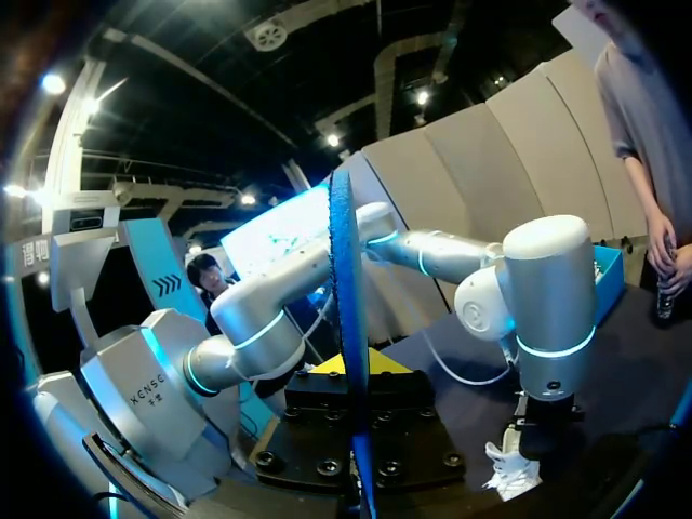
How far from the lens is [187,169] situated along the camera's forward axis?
344.1 centimetres

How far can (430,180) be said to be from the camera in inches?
72.47

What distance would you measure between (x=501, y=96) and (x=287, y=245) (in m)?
2.491

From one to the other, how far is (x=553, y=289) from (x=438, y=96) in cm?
584.4

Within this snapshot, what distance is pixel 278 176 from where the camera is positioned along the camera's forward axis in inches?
206.70

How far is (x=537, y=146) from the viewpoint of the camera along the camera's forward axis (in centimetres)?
144.2

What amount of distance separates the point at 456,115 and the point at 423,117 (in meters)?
3.399

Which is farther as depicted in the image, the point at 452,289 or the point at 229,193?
the point at 229,193

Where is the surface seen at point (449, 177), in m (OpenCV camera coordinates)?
(0.811, -0.814, 1.883)

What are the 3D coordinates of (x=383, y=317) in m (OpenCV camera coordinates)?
(0.228, 0.538, 2.334)

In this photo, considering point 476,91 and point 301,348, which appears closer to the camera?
point 301,348

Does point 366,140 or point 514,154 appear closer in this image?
point 514,154

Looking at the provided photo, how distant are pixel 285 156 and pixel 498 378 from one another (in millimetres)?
5947

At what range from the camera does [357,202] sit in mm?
1960

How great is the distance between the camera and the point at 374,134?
4898 mm

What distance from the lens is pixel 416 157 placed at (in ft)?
5.946

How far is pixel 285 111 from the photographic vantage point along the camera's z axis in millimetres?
3657
